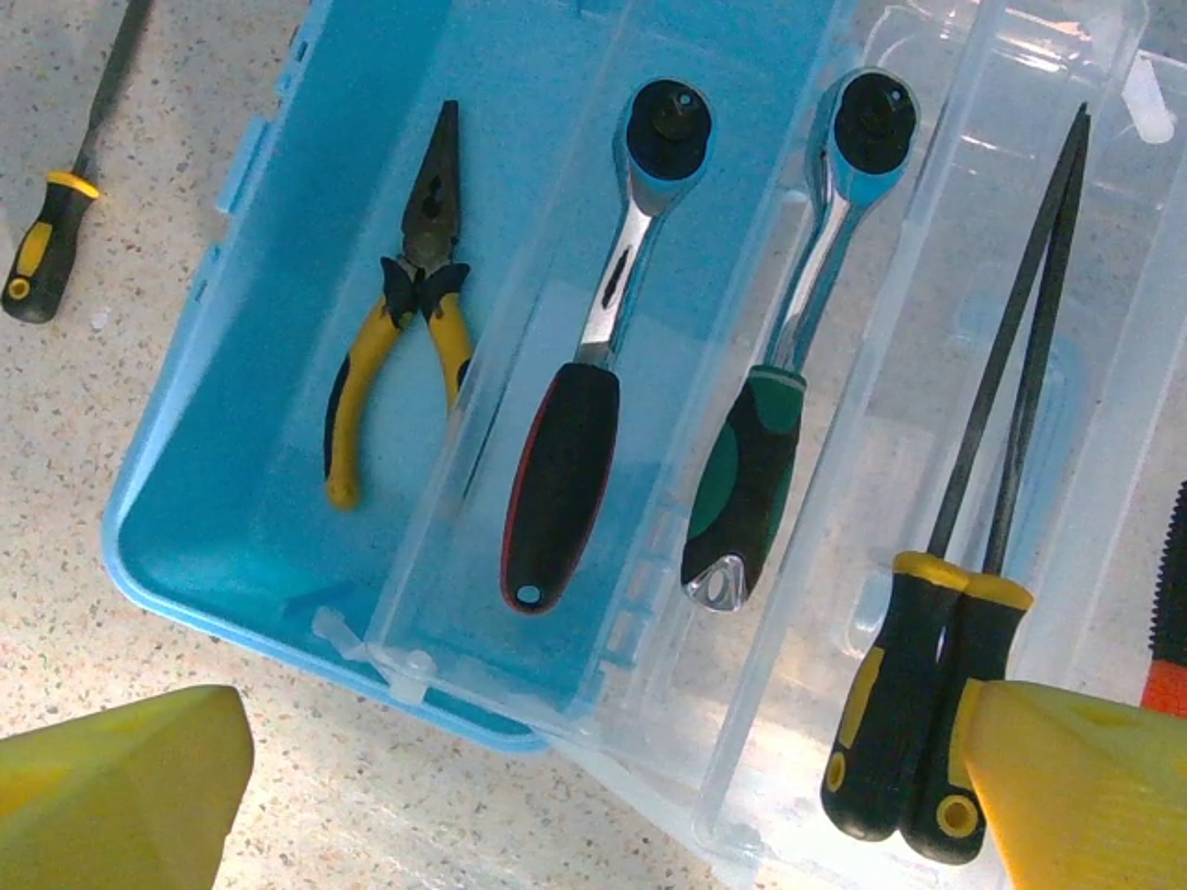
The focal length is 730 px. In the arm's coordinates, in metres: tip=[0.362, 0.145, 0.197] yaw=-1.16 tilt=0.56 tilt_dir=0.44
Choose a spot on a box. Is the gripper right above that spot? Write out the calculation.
Box: at (223, 445)
Going straight down, the gripper lands at: (614, 594)
Error right in the image ~ -0.130 m
Error up in the image ~ 0.054 m
Image right, in the arm's axes = (cos(yaw), sin(yaw)) = (cos(-1.16), sin(-1.16)) = (0.399, -0.917)
Image up, in the arm's axes = (-sin(yaw), cos(yaw)) = (0.917, 0.399)
Move = error right * image right + error up * image up = -0.130 * (0.399, -0.917) + 0.054 * (0.917, 0.399) = (-0.002, 0.141) m
New position = tip + move = (0.362, 0.145) + (-0.002, 0.141) = (0.360, 0.286) m
Length of the move = sqrt((-0.002)**2 + 0.141**2) = 0.141 m
Lined up (within 0.02 m)? 0.141 >= 0.02, so no
